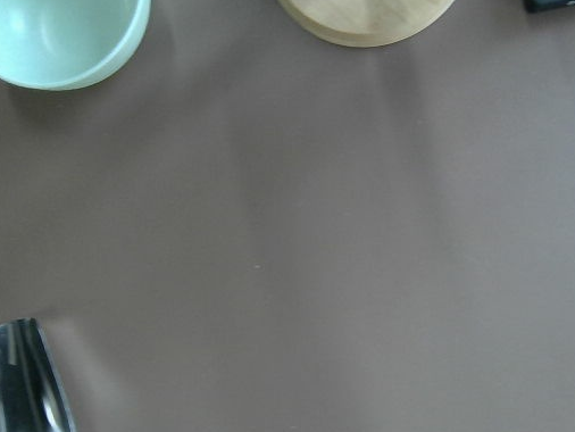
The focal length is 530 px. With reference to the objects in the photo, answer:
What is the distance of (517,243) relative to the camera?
35.5 cm

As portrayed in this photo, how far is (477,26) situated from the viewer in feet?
1.184

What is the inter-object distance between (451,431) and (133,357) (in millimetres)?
235

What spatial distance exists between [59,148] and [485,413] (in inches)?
14.35

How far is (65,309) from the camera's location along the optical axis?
40.1 cm

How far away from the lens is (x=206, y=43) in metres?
0.389

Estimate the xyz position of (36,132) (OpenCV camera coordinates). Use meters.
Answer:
(-0.191, -0.064, 0.407)

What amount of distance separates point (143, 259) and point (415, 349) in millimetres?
207

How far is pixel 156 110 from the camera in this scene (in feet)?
1.293

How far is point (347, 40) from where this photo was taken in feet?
1.213

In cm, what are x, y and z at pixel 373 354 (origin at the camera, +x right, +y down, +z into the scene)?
(6.0, 9.7, 36.7)

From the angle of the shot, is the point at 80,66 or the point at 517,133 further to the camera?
the point at 80,66

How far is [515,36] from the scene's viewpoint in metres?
0.357

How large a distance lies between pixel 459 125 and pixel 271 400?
0.236 metres

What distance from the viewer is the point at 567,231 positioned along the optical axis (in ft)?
1.150

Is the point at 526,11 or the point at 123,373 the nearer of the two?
the point at 526,11

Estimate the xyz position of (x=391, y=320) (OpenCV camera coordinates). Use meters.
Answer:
(0.073, 0.073, 0.366)

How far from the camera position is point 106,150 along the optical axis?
0.399 metres

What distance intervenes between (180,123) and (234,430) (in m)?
0.228

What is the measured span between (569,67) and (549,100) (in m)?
0.026

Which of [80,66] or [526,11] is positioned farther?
[80,66]
